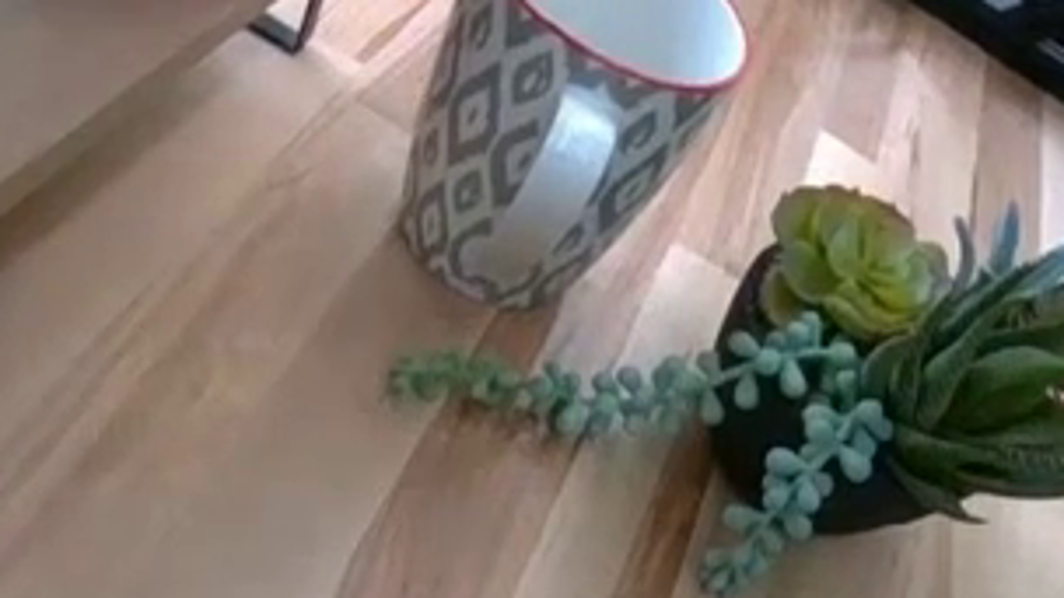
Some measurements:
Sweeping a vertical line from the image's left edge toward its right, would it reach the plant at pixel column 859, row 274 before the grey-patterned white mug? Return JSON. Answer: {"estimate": "no"}
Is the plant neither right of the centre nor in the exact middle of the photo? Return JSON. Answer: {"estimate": "no"}
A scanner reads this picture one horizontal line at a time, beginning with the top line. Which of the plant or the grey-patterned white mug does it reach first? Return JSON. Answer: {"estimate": "the grey-patterned white mug"}
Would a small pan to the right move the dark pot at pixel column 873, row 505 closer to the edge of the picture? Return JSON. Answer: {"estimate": "no"}
